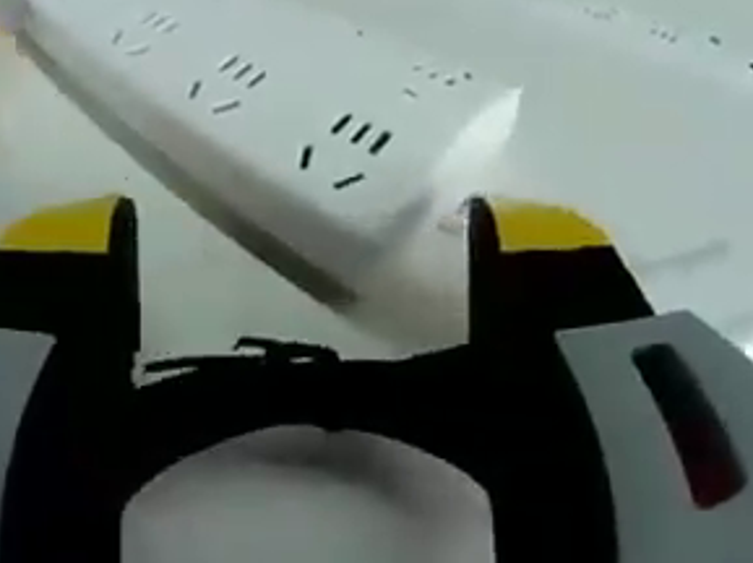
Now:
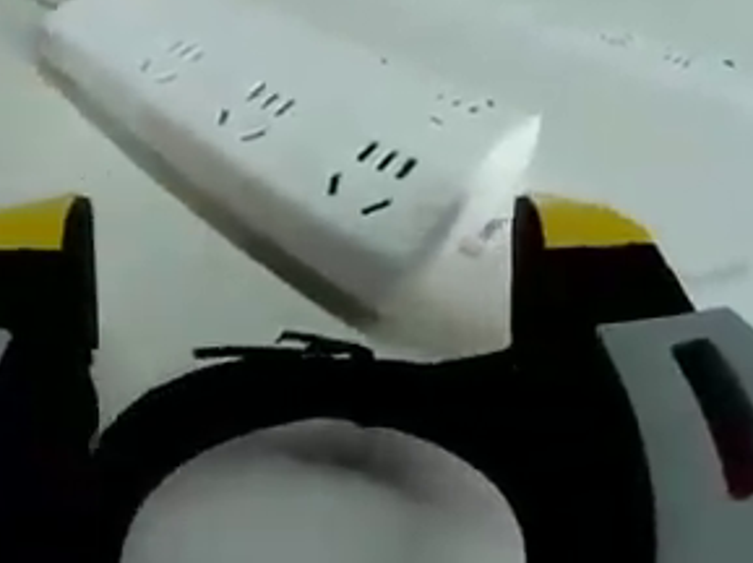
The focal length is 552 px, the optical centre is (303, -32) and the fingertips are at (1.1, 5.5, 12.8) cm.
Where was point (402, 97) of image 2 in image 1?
[379, 69]
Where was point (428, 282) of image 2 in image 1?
[403, 259]
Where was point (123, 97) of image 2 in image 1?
[95, 69]
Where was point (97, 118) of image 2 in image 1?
[70, 90]
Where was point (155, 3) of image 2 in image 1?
out of view
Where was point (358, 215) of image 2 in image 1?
[330, 189]
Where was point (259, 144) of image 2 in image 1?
[231, 116]
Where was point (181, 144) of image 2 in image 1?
[152, 117]
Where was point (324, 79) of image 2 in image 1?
[299, 51]
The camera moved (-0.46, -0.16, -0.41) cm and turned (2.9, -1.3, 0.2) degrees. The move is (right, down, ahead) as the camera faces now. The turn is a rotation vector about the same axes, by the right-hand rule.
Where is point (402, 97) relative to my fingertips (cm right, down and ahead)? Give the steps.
Match in image 1: (379, 69)
Lens distortion: too large to triangulate
Estimated depth ≈ 18.0 cm
Right of the camera = (x - centre x) × depth / focal length = (402 - 303) × 18.0 / 552 = 3.2 cm
Down from the camera = (y - centre y) × depth / focal length = (97 - (-32)) × 18.0 / 552 = 4.2 cm
From the fingertips = (right, down, depth) - fingertips = (3.2, 4.2, 18.0) - (1.1, 5.5, 12.8) = (2.1, -1.3, 5.2) cm
Is that point where the fingertips would close? no
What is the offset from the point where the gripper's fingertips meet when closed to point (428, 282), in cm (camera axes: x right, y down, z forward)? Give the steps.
Match in image 1: (403, 259)
Lens distortion: too large to triangulate
Estimated depth ≈ 14.2 cm
Right of the camera ≈ 3.7 cm
Down from the camera ≈ 9.4 cm
From the fingertips = (right, down, depth) - fingertips = (3.7, 9.4, 14.2) - (1.1, 5.5, 12.8) = (2.6, 3.9, 1.4) cm
Is that point where the fingertips would close? no
